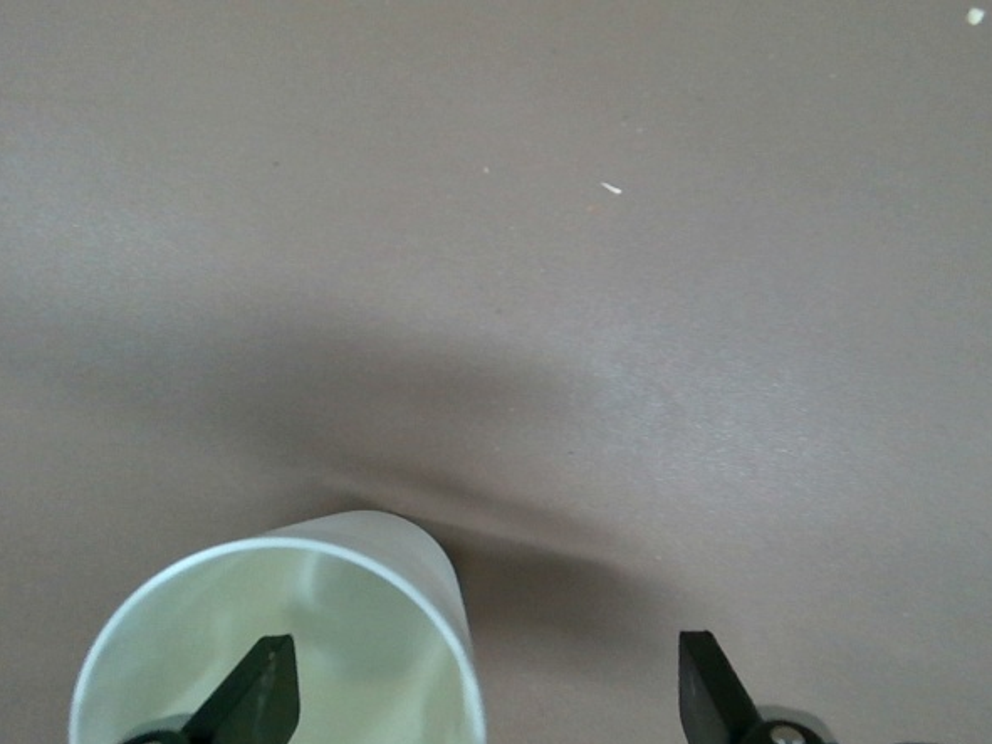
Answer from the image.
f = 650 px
The remaining forward travel before the fingers are even with the cup seen at (x=361, y=586) is 1.4 inches.
